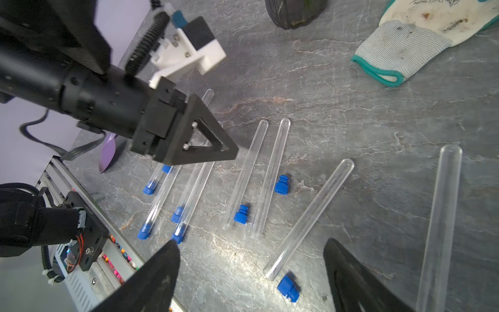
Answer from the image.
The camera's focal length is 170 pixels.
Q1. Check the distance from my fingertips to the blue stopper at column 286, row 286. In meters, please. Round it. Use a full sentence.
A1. The distance from the fingertips to the blue stopper at column 286, row 286 is 0.12 metres.

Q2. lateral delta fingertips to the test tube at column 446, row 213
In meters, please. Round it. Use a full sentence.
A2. Laterally, the test tube at column 446, row 213 lies away from the gripper tips by 0.18 metres to the right.

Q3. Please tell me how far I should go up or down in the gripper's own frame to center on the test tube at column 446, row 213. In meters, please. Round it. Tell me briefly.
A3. It's 0.03 metres down in the gripper's frame.

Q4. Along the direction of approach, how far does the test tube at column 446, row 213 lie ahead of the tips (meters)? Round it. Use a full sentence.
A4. The gripper's remaining advance to be level with the test tube at column 446, row 213 is 0.06 metres.

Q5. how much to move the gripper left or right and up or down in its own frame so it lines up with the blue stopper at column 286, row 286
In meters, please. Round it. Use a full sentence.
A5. The gripper should go 0.04 metres to the right and 0.11 metres down.

